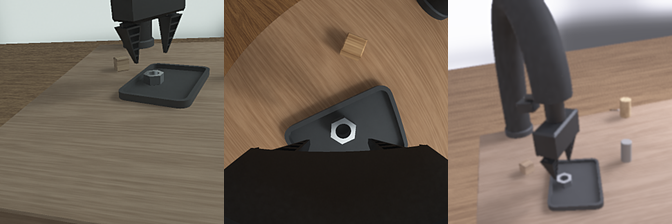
> Range to the block located at (353, 46)?
About 151 mm.
> How distant is the tray located at (364, 113) from the block located at (353, 46)?
About 92 mm.
> Depth of the nut located at (344, 136) from the viewer?
About 185 mm.
> Can you tell how far the tray located at (364, 113) is from the camera?
About 190 mm.
